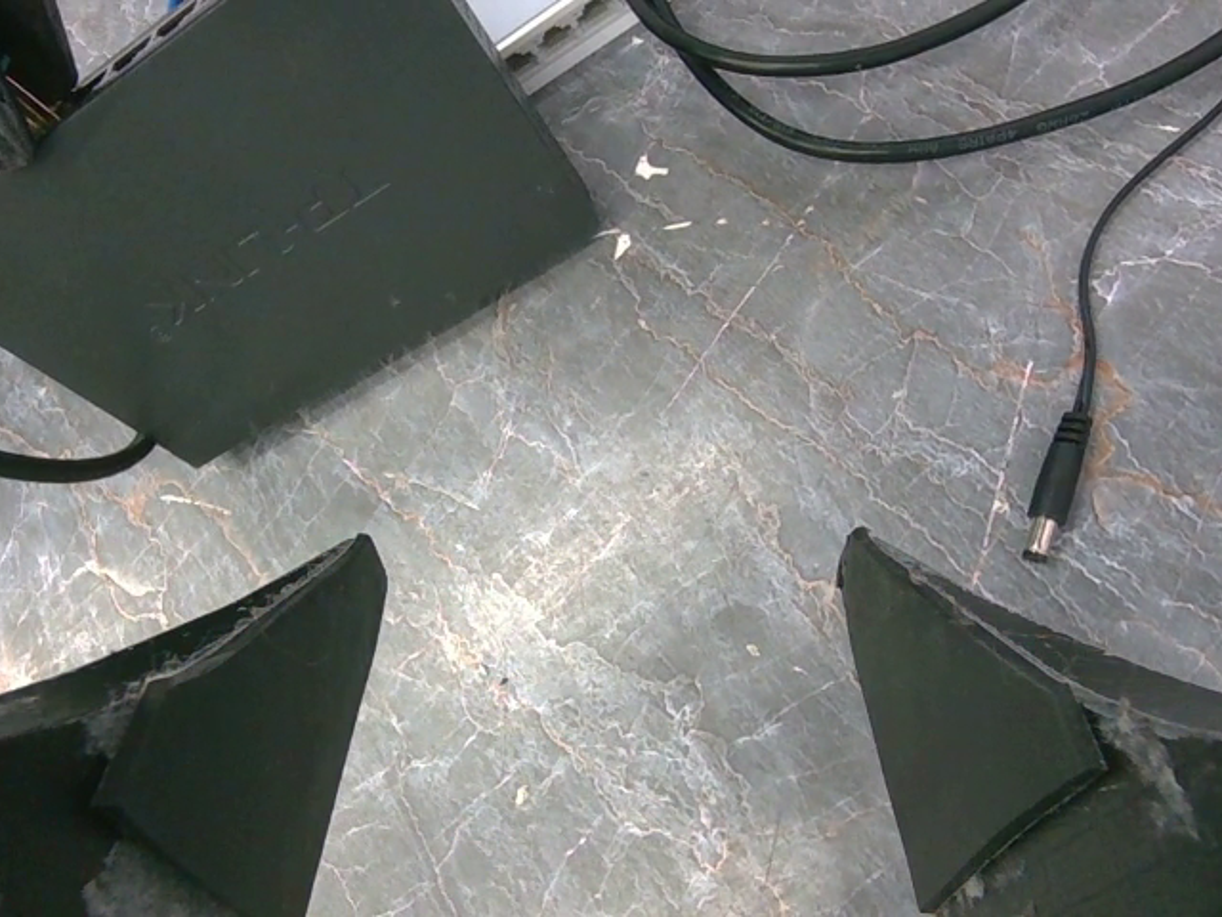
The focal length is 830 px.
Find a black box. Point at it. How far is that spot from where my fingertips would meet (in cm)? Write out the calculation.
Where the fingertips would meet: pixel (609, 554), depth ≈ 15.0 cm
Black box: pixel (298, 182), depth ≈ 21.1 cm
Ahead = object depth - fingertip depth = 21.1 - 15.0 = 6.1 cm
Right of the fingertips ≈ -8.1 cm
Down from the fingertips ≈ -8.8 cm
Straight-line distance = sqrt(ahead^2 + right^2 + down^2) = sqrt(6.1^2 + (-8.1)^2 + (-8.8)^2) = 13.4 cm
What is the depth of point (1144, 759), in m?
0.064
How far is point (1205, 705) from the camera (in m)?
0.075
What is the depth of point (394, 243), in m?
0.233
